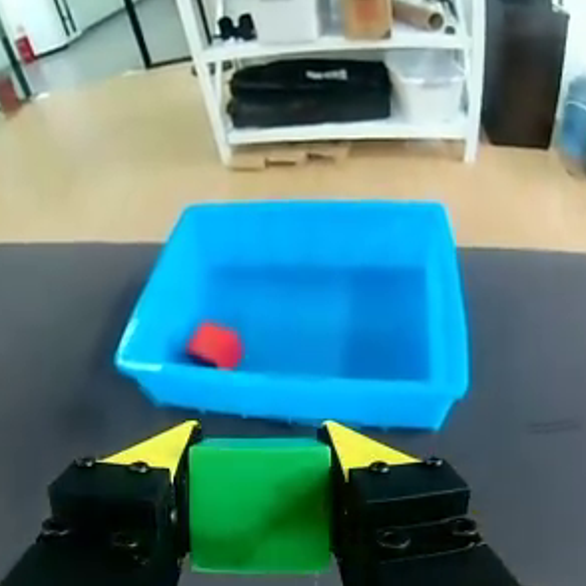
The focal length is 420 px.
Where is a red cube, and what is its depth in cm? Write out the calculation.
Pixel: (216, 343)
Edge pixels: (191, 336), (242, 353)
Apparent size = sqrt((242 - 191)^2 + (353 - 336)^2) = 54 px
Real size ≈ 4.1 cm
Distance from the camera = focal length * real size / apparent size = 420 * 4.1 / 54 = 31.9 cm
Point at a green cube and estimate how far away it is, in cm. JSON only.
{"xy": [258, 507], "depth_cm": 8.7}
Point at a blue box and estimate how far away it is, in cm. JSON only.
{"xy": [292, 395], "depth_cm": 25.5}
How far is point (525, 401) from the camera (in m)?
0.27
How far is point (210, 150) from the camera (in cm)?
202.9
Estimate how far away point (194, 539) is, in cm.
8.4
